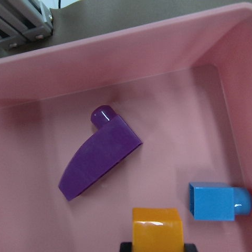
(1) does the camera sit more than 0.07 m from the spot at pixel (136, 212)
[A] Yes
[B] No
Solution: [A]
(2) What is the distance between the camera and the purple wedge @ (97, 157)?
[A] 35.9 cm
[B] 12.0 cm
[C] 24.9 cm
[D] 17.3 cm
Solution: [C]
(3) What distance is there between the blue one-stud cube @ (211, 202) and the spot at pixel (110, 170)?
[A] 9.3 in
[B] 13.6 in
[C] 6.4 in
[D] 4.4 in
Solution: [D]
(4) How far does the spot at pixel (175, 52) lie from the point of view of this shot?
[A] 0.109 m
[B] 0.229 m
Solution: [B]
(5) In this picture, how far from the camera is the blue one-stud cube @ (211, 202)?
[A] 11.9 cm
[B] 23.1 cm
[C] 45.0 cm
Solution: [B]
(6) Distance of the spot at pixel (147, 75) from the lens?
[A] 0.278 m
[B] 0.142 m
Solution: [A]
